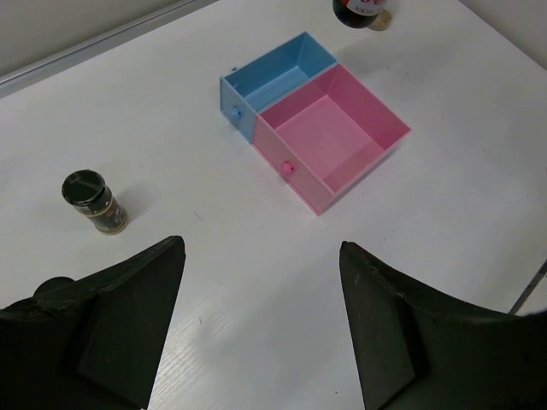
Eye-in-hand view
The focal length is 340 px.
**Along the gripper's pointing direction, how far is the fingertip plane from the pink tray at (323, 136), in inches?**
approx. 13.5 inches

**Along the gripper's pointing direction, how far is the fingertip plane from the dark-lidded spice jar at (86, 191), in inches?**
approx. 5.6 inches

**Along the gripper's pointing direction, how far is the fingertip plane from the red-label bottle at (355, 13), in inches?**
approx. 14.1 inches

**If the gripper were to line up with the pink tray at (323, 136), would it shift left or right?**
right

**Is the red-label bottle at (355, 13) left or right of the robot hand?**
right

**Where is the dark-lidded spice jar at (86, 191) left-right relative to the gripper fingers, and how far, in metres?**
0.184 metres to the left

